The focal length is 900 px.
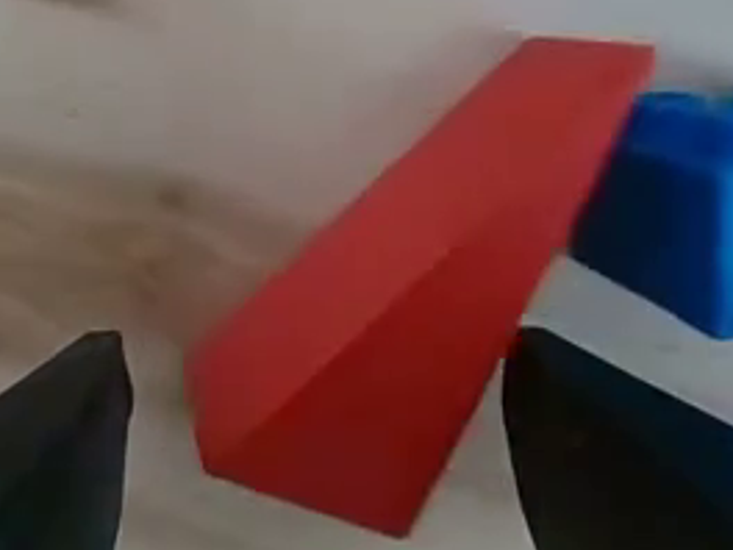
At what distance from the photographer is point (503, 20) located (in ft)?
0.403

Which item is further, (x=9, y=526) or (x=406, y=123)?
(x=406, y=123)

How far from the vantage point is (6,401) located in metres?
0.081

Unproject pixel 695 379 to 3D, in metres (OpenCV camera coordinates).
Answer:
(0.048, 0.015, 0.146)

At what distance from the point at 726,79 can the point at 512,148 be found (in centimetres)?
4.6

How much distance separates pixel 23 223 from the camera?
11.4 cm

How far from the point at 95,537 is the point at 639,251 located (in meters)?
0.068

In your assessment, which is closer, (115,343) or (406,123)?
(115,343)

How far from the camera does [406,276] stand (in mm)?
97

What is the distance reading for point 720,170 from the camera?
97mm

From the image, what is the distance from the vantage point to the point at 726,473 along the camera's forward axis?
7.6cm

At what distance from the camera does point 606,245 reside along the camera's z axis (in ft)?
0.379

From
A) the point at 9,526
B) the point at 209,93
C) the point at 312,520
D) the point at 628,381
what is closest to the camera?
the point at 9,526

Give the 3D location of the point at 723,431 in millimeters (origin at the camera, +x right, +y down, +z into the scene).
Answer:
(30, 13, 84)

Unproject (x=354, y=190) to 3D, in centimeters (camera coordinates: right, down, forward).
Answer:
(-0.2, -1.2, 12.4)

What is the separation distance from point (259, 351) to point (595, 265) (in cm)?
4.3

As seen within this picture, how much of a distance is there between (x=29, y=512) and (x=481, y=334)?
0.165 feet

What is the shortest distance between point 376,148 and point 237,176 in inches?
0.75

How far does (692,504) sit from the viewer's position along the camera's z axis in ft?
0.243

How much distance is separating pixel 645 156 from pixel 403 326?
1.36 inches

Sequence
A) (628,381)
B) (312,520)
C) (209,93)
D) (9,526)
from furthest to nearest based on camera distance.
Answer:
1. (312,520)
2. (209,93)
3. (628,381)
4. (9,526)

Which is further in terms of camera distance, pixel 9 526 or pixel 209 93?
pixel 209 93

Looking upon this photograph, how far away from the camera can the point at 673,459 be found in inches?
3.08
